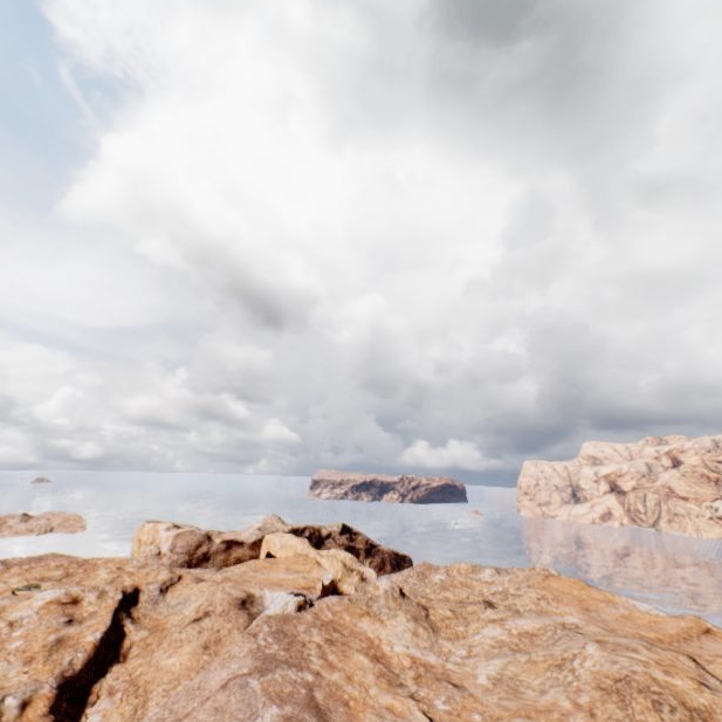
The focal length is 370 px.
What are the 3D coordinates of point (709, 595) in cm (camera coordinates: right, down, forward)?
(6934, 4746, 7263)

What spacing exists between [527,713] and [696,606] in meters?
75.3

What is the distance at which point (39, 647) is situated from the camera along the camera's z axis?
23.3 metres

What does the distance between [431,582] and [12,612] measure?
122ft

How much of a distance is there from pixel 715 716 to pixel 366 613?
20428mm

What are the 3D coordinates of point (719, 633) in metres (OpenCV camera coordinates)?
(27.57, 21.35, 28.07)

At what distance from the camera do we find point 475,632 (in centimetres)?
2763

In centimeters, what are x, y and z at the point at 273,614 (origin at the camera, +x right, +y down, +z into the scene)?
(-600, 1777, 2554)

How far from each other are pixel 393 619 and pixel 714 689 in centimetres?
1860

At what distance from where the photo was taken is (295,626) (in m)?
24.6

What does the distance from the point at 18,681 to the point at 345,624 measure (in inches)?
749

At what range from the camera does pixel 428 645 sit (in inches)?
1022

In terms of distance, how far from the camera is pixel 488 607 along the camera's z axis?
106 ft

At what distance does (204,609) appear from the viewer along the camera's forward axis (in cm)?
2807

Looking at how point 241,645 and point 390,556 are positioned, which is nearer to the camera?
point 241,645

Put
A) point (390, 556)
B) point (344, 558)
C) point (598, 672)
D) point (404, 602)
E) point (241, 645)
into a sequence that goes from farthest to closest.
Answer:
point (390, 556) > point (344, 558) > point (404, 602) > point (241, 645) > point (598, 672)

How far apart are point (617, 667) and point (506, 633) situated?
859cm

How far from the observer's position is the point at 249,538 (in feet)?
206

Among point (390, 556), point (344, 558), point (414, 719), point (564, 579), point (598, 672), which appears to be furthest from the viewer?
point (390, 556)

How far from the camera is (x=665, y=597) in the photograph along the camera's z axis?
229 ft

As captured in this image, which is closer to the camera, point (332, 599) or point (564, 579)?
point (332, 599)

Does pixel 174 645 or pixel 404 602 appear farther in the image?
pixel 404 602

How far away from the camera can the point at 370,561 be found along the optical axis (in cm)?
7555
